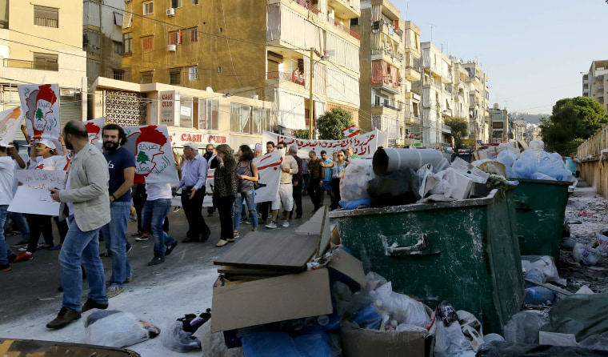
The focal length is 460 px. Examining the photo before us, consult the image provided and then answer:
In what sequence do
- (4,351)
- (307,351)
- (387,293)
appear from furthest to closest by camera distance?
1. (387,293)
2. (307,351)
3. (4,351)

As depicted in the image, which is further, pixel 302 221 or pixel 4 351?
pixel 302 221

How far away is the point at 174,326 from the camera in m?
3.54

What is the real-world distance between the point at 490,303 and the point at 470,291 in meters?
0.16

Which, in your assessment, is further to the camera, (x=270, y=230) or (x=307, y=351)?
(x=270, y=230)

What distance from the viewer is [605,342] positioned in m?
2.49

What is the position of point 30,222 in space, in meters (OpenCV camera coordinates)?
(-4.24, 0.69, 7.13)

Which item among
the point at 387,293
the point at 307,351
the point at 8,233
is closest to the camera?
the point at 307,351

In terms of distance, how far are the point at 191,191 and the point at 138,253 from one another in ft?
4.33

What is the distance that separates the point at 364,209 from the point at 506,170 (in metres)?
3.35

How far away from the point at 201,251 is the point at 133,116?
19906 millimetres

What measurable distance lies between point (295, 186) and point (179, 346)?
7.94 metres

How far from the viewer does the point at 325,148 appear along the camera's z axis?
15203 millimetres

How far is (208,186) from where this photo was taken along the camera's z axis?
12188mm

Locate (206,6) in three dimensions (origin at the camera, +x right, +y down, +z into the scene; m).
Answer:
(-6.56, -11.54, 30.89)

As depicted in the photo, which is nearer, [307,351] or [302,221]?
[307,351]

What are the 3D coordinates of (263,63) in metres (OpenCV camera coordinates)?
(-2.53, -7.19, 28.89)

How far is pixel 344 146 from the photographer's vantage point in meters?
15.3

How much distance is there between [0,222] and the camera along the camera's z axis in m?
6.09

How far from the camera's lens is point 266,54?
2867 centimetres

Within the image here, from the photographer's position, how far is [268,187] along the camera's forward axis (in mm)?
10312

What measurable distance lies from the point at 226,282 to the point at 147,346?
1164 millimetres

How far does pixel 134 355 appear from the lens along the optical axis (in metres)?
1.92
